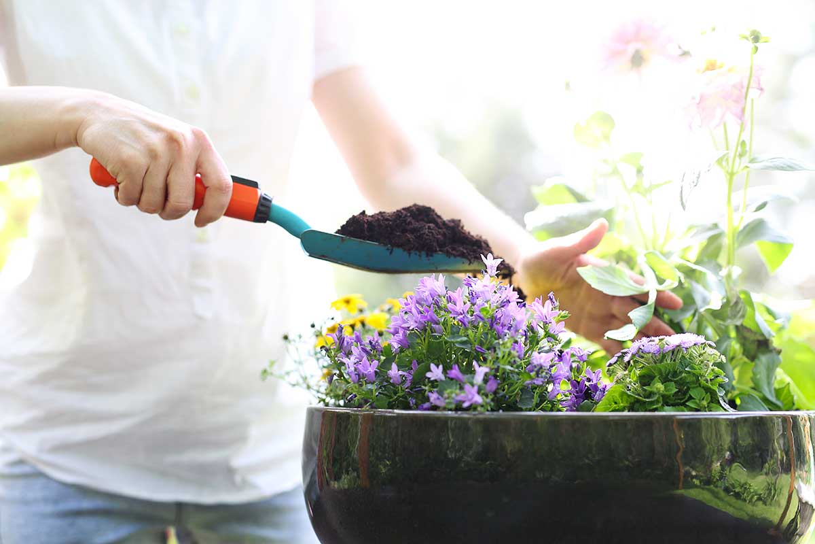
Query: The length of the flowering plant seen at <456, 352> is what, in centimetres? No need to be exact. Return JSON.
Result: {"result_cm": 19}
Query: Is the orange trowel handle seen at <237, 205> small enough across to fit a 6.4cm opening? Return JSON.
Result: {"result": true}
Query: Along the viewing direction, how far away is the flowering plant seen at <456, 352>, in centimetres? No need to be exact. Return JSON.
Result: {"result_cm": 70}
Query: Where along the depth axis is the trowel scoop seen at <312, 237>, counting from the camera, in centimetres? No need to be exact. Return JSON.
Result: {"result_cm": 86}
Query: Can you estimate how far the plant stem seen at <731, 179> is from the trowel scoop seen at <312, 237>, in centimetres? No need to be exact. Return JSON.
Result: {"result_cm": 34}
